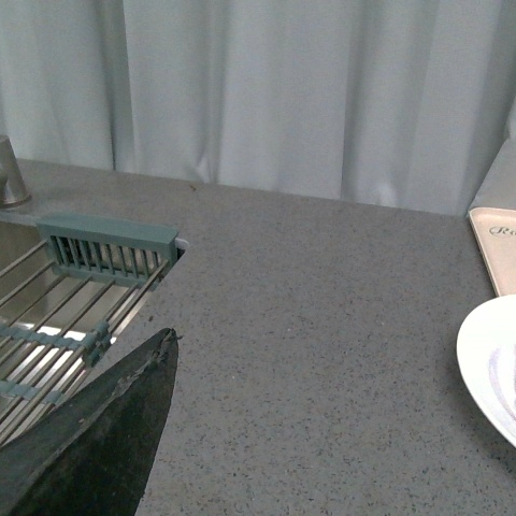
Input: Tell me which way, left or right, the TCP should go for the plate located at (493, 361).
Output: Right
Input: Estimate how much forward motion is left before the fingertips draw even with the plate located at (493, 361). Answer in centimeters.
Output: About 21.7 centimeters
